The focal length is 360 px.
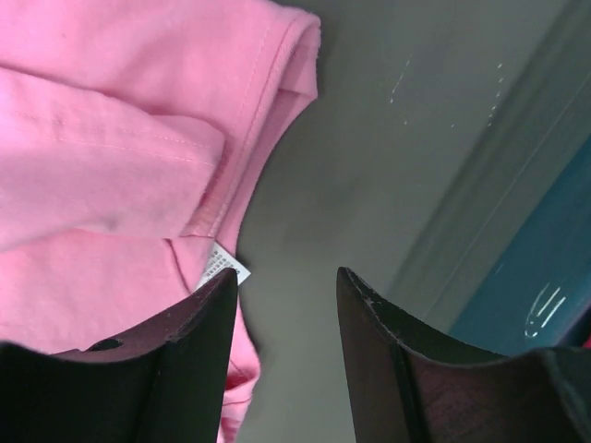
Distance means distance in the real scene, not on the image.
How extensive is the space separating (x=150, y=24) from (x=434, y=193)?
148 millimetres

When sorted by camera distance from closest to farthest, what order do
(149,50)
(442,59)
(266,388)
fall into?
(149,50) < (442,59) < (266,388)

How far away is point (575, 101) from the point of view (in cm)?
17.5

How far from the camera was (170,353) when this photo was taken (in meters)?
0.066

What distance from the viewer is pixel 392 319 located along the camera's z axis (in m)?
0.090

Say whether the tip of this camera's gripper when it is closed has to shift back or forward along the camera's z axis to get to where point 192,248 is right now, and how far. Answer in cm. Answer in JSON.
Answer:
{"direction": "forward", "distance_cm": 2.1}

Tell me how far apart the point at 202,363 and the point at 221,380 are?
0.029 metres

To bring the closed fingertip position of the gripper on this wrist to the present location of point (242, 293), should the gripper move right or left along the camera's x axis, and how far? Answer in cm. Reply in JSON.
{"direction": "left", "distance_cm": 2.4}

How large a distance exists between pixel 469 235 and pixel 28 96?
21.4 centimetres

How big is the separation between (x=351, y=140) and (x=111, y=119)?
0.341 ft

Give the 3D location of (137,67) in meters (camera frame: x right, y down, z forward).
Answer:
(-0.063, -0.062, 0.142)

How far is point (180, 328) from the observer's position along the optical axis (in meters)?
0.083

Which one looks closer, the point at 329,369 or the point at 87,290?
the point at 87,290

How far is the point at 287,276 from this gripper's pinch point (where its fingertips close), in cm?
4.3

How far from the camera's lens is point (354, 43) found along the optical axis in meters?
0.154

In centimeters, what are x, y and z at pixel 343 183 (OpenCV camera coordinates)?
(2.4, -2.0, 17.6)

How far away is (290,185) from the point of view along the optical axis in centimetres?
17.3

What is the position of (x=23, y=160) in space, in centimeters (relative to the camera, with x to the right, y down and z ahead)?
(-11.2, -2.7, 14.7)

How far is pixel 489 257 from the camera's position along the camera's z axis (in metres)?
0.202

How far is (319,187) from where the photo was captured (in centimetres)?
17.6

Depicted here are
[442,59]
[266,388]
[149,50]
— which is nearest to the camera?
[149,50]

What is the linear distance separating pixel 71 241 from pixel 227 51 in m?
0.108

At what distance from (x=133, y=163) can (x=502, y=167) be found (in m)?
0.178

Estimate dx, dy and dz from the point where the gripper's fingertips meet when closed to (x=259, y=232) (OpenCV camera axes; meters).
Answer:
(-0.014, -0.016, 0.031)

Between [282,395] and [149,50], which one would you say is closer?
[149,50]

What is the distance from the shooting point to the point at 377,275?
0.651ft
